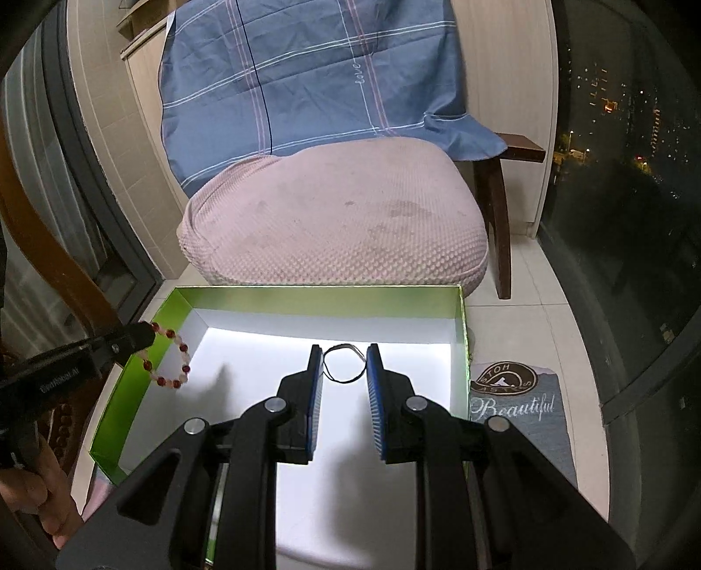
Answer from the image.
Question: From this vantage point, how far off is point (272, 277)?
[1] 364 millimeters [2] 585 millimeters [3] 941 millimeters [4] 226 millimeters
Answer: 4

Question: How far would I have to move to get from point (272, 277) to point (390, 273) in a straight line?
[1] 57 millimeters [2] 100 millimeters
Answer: 2

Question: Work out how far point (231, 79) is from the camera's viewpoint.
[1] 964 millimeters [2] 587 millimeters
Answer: 2

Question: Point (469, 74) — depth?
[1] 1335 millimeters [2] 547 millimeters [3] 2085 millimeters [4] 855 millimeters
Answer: 2

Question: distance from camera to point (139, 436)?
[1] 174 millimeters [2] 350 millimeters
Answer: 1

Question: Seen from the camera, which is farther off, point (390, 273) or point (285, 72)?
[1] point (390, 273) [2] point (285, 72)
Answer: 2

